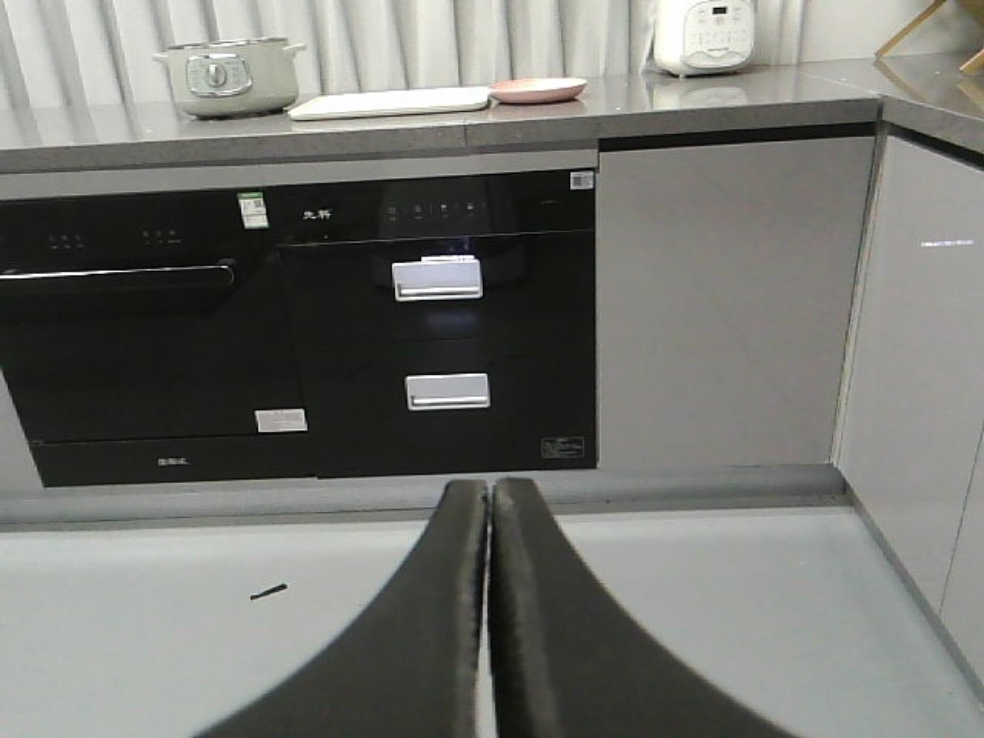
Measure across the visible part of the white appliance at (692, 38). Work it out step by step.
Actual span ≈ 21.5 cm
Edges: (654, 38), (754, 38)
Apparent span = 754 − 654 = 100 px
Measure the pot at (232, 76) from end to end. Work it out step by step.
Actual span ≈ 23.5 cm
Edges: (170, 83), (294, 71)
Apparent span = √((294 − 170)² + (83 − 71)²) = 125 px
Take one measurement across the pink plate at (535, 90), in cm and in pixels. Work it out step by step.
Actual span ≈ 17.5 cm
Edges: (489, 92), (581, 89)
Apparent span = √((581 − 489)² + (92 − 89)²) = 92 px
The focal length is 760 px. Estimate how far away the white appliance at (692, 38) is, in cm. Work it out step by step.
Depth = focal length × actual span / apparent span = 760 × 21.5 / 100 = 163.4 cm
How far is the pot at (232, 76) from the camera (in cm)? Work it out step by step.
Depth = focal length × actual span / apparent span = 760 × 23.5 / 125 = 142.9 cm
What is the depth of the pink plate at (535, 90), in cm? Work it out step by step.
Depth = focal length × actual span / apparent span = 760 × 17.5 / 92 = 144.6 cm
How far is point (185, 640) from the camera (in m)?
1.37
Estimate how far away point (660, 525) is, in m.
1.57
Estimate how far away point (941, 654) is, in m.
1.22
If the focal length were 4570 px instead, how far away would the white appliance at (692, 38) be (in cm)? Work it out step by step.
Depth = focal length × actual span / apparent span = 4570 × 21.5 / 100 = 982.5 cm
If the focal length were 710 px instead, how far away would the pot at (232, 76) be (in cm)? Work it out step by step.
Depth = focal length × actual span / apparent span = 710 × 23.5 / 125 = 133.5 cm
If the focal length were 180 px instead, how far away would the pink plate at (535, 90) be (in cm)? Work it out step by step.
Depth = focal length × actual span / apparent span = 180 × 17.5 / 92 = 34.2 cm
